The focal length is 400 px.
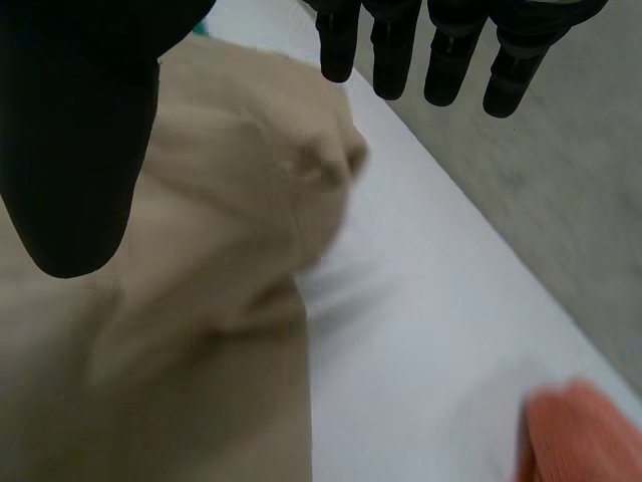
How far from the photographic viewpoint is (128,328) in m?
0.195

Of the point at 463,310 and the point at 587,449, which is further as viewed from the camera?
the point at 463,310

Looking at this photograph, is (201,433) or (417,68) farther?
(417,68)

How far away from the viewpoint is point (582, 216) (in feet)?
1.821

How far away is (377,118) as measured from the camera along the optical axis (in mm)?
624

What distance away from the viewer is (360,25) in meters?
0.723

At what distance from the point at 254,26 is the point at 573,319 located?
0.630 metres

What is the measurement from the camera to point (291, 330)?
25.4 centimetres

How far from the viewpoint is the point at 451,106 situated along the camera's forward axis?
64.7cm

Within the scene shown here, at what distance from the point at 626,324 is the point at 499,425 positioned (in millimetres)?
362

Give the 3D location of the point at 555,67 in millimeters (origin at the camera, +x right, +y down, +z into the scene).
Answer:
(333, -238, 548)

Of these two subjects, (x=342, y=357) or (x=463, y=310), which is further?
(x=463, y=310)

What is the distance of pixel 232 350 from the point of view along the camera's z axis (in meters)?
0.221

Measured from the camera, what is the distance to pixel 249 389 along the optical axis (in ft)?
0.698

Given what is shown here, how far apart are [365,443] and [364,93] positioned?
0.574m

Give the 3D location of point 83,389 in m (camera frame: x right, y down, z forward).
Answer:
(-0.100, 0.065, 0.168)

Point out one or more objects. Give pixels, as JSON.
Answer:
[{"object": "tan garment", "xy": [226, 191]}]

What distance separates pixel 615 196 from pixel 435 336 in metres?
0.379
